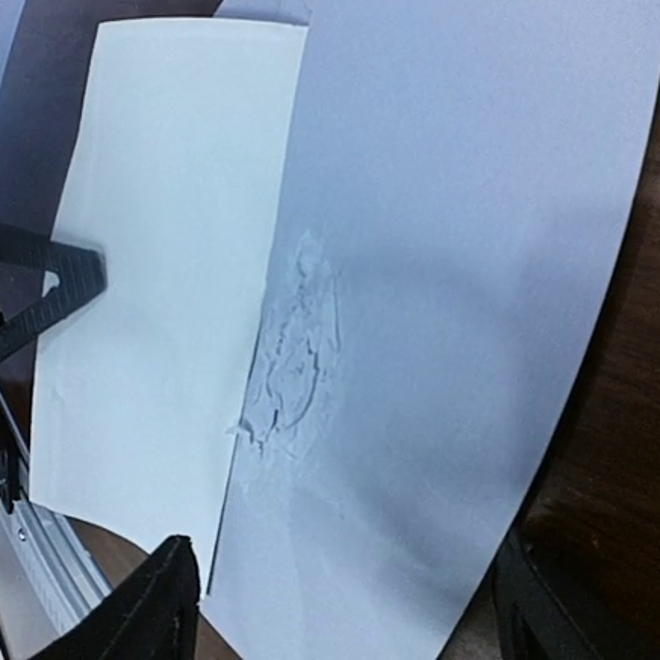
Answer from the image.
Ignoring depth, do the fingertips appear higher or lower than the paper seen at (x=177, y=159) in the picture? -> The fingertips are lower in the picture.
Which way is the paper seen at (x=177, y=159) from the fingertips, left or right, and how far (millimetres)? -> Just about 52mm to the left.
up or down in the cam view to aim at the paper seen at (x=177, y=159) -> Shift up.
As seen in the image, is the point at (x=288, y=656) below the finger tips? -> Yes.
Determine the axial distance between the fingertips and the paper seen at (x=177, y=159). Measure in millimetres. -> Looks like 91mm.
